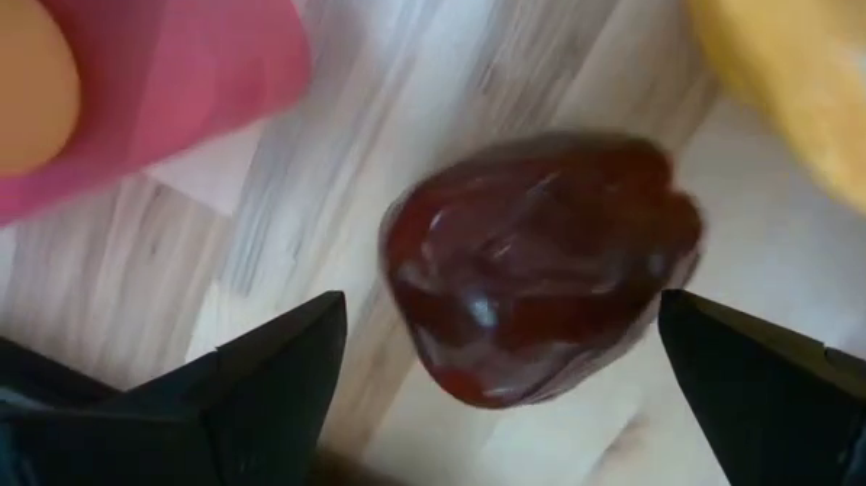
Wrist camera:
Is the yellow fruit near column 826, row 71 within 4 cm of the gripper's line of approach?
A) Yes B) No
B) No
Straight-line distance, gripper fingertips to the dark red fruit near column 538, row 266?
0.014 m
